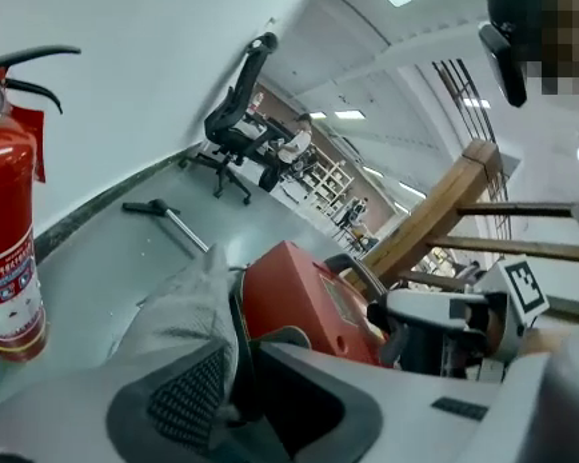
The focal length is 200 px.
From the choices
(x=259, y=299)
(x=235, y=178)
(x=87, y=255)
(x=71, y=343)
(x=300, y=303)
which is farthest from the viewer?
(x=235, y=178)

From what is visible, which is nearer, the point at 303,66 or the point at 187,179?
the point at 187,179

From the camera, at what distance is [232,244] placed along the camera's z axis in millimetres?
1026

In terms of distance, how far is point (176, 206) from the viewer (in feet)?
2.981

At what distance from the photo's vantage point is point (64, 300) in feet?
0.828

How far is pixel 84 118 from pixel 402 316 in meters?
0.603

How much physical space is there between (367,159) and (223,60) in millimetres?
6307

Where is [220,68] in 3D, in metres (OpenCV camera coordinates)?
(-0.344, -0.964, 0.955)

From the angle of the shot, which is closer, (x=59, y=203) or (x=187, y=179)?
(x=59, y=203)

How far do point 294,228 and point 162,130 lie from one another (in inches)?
65.16

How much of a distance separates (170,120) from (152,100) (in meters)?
0.299

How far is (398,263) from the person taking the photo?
3.118 feet

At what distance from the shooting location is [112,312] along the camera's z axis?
0.333 m

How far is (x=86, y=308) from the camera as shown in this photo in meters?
0.285

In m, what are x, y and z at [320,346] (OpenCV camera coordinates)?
(0.025, 0.081, 0.133)

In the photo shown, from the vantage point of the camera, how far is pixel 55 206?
26.4cm

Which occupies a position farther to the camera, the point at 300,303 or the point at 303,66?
the point at 303,66

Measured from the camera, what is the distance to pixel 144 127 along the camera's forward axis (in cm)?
55.9

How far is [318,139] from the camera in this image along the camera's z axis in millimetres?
6175

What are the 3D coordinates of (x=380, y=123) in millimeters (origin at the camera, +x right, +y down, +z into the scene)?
(2121, -2399, 4266)

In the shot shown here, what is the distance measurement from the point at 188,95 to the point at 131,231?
0.707 meters

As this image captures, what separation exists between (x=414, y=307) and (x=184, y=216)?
3.166 feet

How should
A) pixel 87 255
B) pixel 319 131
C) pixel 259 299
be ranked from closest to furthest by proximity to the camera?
pixel 259 299 → pixel 87 255 → pixel 319 131
